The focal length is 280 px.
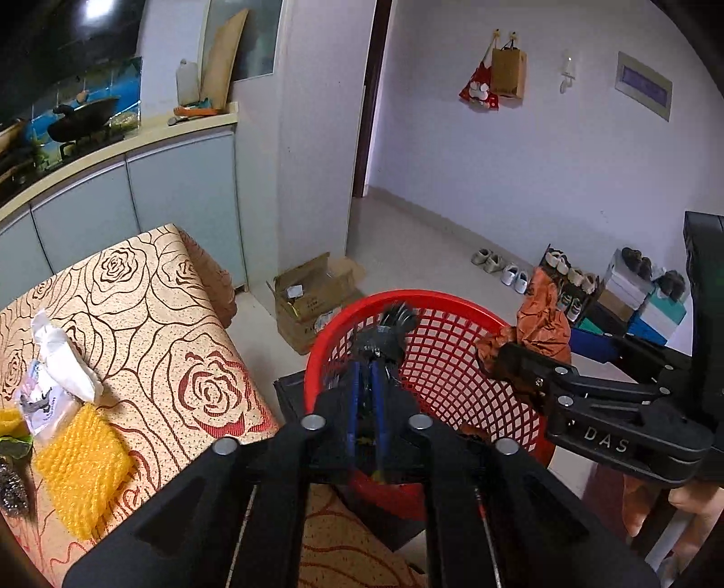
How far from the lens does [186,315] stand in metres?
0.199

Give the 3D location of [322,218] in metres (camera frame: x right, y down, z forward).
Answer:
(-0.135, -0.286, 0.932)

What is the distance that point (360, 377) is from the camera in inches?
4.45

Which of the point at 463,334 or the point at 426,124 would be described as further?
the point at 426,124

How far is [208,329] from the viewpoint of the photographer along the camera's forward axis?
192 mm

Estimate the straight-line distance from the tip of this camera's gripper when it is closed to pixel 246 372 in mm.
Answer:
90

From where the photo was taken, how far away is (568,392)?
9.4cm

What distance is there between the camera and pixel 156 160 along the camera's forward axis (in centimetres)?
59.7

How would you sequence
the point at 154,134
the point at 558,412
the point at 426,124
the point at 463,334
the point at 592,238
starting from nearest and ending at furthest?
the point at 558,412
the point at 463,334
the point at 154,134
the point at 592,238
the point at 426,124

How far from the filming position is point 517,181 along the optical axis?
1428mm

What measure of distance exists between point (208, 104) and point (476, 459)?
3.619 feet

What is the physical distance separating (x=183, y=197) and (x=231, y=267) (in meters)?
0.390

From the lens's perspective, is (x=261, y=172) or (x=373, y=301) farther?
(x=261, y=172)

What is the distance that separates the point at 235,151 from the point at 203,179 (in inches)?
5.82

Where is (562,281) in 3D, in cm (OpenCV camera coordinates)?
(116.3, -11.4, 130.8)

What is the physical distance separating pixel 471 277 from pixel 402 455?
1610mm

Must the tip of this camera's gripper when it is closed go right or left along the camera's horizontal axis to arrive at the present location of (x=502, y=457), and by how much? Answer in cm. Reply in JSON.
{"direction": "right", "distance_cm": 3.9}

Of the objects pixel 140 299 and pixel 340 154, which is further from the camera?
pixel 340 154

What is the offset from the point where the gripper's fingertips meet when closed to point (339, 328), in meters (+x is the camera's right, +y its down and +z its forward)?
(-0.017, -0.013, 0.091)

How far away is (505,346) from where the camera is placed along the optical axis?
146mm

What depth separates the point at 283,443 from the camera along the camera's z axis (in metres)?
0.068

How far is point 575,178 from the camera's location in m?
1.142

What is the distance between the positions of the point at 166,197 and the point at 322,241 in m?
0.588

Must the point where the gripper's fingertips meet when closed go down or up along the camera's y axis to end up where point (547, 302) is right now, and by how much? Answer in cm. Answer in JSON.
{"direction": "up", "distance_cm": 3.4}

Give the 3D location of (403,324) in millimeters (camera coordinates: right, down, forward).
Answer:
(22, 12, 146)

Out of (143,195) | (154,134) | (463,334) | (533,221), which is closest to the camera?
(463,334)

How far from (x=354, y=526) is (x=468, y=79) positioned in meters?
2.042
